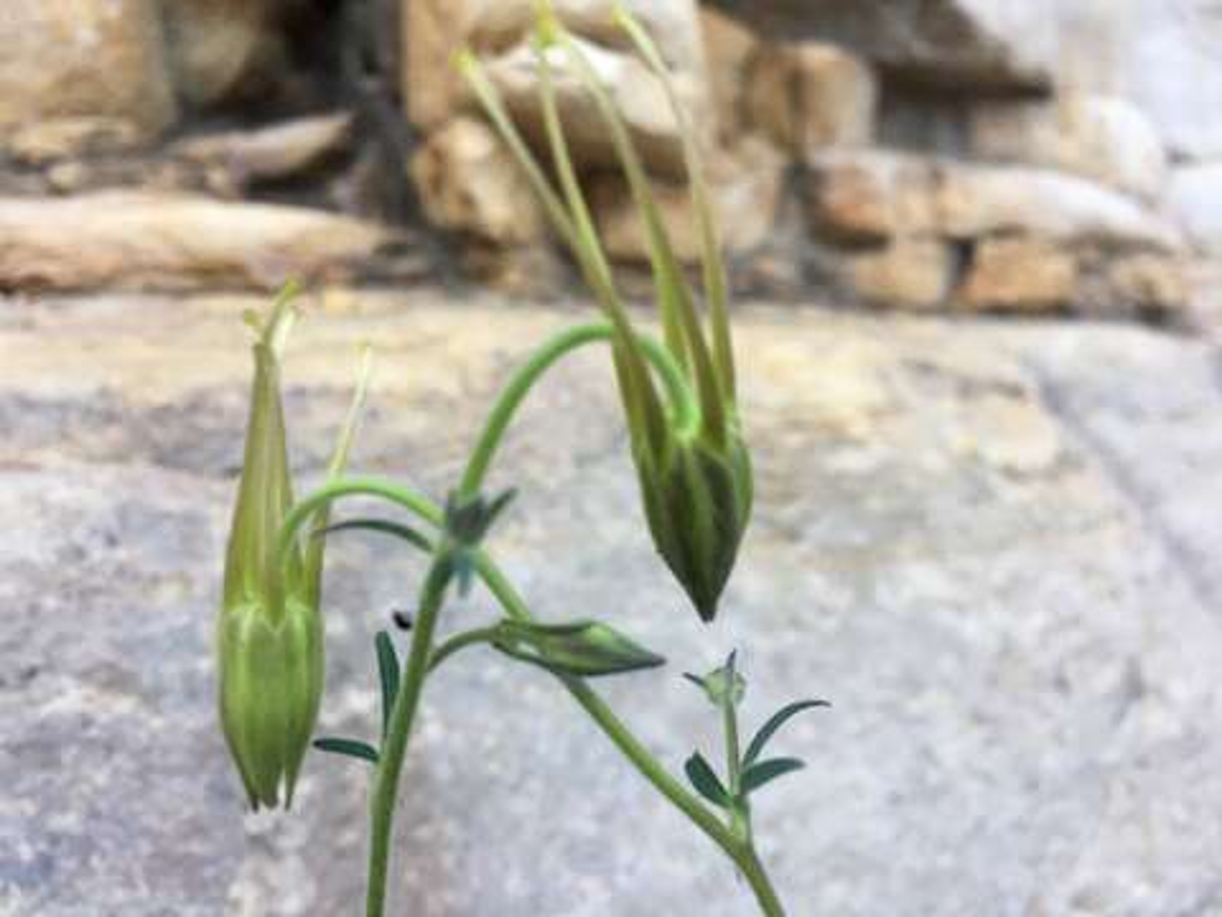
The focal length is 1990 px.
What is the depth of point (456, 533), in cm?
19.6
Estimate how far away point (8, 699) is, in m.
0.30
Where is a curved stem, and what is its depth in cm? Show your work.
Pixel: (551, 360)
Edges: (484, 424), (670, 355)
Apparent size = √((670 - 484)² + (424 - 355)²) = 198 px
Real size ≈ 2.0 cm
Distance from the camera = focal length · real size / apparent size = 1990 · 2.0 / 198 = 20.1 cm
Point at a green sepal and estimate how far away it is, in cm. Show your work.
Pixel: (698, 513)
Edges: (693, 439), (706, 620)
Apparent size = √((706 - 693)² + (620 - 439)²) = 181 px
Real size ≈ 1.9 cm
Distance from the camera = focal length · real size / apparent size = 1990 · 1.9 / 181 = 20.9 cm
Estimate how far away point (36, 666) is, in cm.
31.1
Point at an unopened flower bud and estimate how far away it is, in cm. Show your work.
Pixel: (273, 597)
Edges: (268, 806), (288, 291)
Apparent size = √((288 - 268)² + (806 - 291)²) = 515 px
Real size ≈ 5.5 cm
Distance from the camera = focal length · real size / apparent size = 1990 · 5.5 / 515 = 21.3 cm
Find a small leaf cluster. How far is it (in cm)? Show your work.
Pixel: (752, 757)
Edges: (734, 655), (737, 811)
Apparent size = √((737 - 734)² + (811 - 655)²) = 156 px
Real size ≈ 1.7 cm
Distance from the camera = focal length · real size / apparent size = 1990 · 1.7 / 156 = 21.7 cm
